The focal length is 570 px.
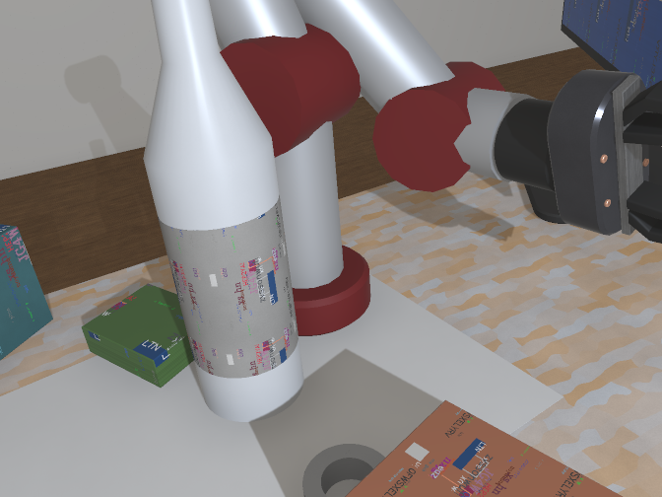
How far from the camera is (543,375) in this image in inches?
16.24

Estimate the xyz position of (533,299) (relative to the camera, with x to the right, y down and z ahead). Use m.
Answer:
(0.169, 0.042, 0.491)

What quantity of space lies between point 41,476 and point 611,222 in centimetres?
40.3

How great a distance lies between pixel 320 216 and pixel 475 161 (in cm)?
11.9

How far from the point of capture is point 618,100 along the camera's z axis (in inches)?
12.87

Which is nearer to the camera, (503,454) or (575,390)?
(503,454)

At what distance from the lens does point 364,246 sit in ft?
1.942

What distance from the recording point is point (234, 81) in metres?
0.312

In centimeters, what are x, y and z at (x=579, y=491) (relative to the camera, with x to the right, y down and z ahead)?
(10.7, 10.5, 25.5)

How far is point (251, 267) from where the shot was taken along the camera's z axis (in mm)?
335

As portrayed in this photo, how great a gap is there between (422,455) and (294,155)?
0.736 ft

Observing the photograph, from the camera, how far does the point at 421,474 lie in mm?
267

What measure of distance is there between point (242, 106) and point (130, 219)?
2620 mm

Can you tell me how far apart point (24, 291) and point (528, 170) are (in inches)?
16.52

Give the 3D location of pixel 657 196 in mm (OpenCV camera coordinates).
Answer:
(198, -32, 362)

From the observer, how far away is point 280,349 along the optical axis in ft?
1.229

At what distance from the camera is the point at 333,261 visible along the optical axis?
0.467 m

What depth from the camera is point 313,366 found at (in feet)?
1.429

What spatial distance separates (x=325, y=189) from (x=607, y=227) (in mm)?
191
